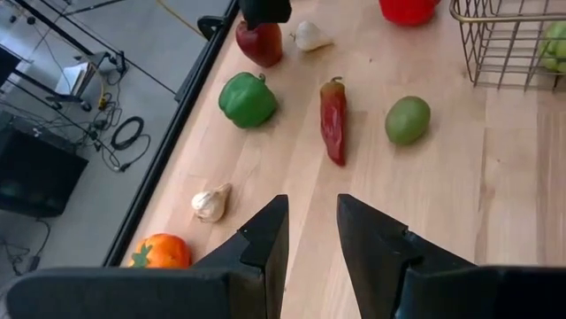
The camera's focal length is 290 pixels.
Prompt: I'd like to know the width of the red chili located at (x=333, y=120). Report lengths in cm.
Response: 3.3

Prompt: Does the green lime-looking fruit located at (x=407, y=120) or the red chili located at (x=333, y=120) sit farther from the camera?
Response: red chili

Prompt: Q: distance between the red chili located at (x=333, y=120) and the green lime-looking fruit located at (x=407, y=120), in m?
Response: 0.093

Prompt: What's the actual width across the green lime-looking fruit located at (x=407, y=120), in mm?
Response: 61

